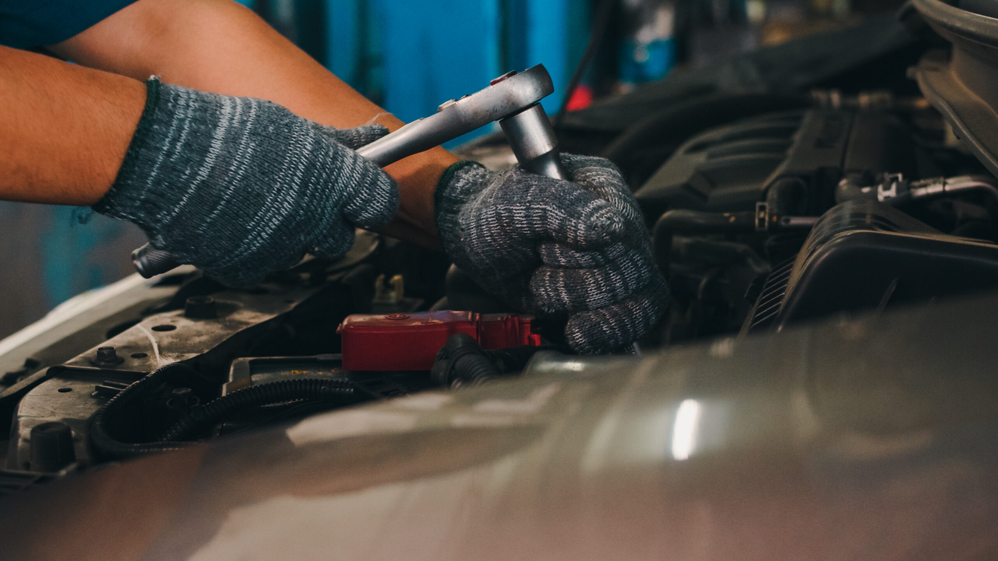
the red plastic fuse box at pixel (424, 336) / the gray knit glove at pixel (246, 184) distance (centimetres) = 14
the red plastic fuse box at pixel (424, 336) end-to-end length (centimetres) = 12
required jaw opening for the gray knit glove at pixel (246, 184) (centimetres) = 11
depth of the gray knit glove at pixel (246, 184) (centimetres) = 56
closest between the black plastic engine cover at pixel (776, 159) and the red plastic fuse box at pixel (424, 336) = red plastic fuse box
